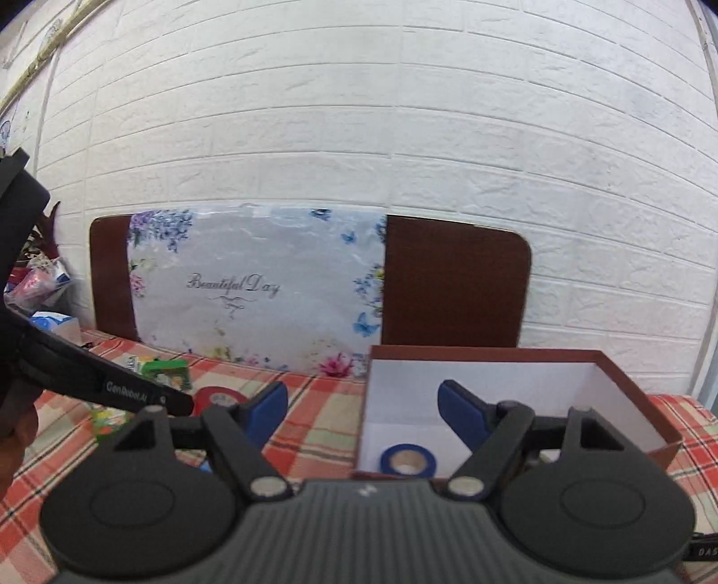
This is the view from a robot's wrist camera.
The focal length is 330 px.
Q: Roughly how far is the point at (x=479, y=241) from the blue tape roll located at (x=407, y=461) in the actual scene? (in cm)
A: 28.9cm
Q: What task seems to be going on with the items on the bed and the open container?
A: Sorting items into a box
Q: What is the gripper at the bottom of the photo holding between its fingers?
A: Nothing
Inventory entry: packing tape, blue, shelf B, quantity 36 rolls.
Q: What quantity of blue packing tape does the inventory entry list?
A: The entry lists 36 rolls of blue packing tape.
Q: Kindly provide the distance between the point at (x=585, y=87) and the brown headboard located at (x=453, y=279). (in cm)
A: 38.5cm
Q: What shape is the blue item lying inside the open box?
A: A round ring
